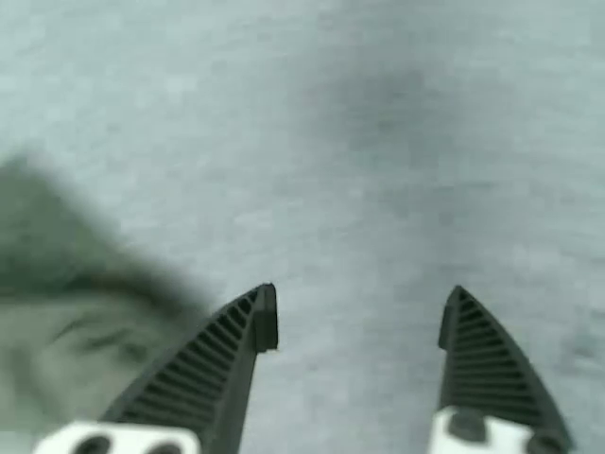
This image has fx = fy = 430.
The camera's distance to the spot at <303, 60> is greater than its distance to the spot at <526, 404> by 154 mm.
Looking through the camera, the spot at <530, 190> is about 226 mm away.
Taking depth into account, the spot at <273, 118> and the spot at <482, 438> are 198 mm apart.
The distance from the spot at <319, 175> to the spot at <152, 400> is 170 mm.
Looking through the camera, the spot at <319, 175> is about 237 mm away.
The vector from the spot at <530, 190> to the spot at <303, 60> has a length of 141 mm.
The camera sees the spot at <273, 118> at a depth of 239 mm.
